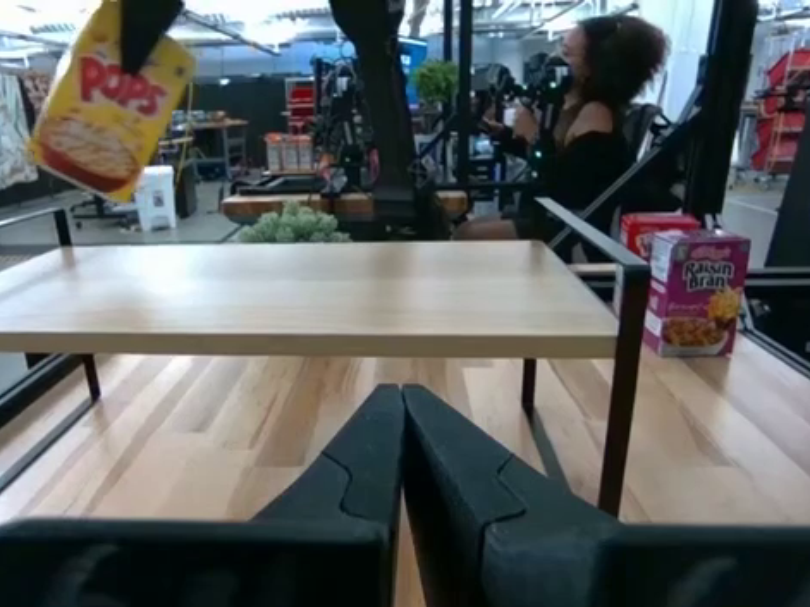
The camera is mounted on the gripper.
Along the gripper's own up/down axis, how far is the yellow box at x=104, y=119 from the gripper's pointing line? 5.1 cm up
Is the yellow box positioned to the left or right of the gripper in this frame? Left
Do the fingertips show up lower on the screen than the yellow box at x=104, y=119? Yes
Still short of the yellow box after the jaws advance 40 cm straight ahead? No
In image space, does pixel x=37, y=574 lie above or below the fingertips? Below
